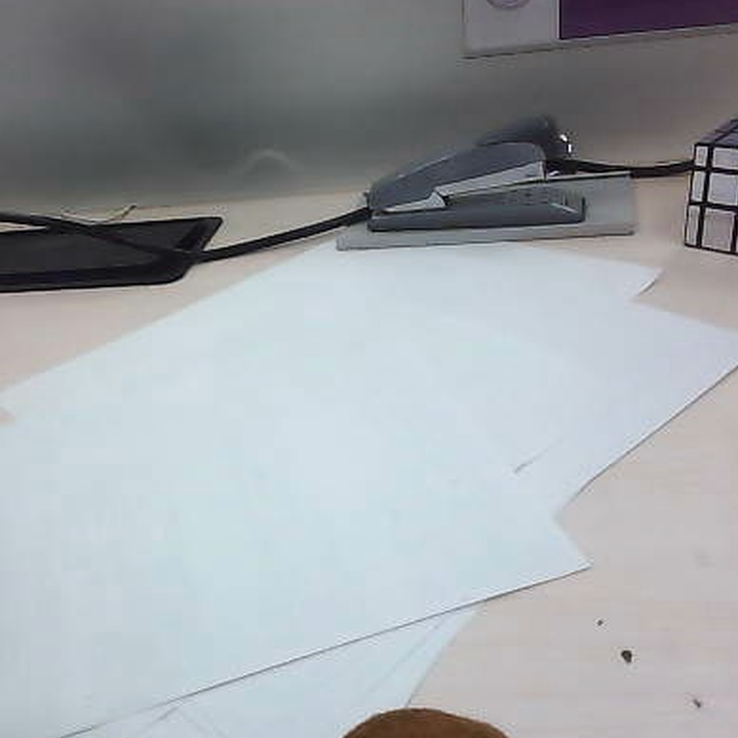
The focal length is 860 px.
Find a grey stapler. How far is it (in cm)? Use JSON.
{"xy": [487, 191], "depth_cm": 54.2}
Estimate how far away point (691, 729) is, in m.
0.240
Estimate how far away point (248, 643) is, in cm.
29.0
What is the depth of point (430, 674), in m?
0.268
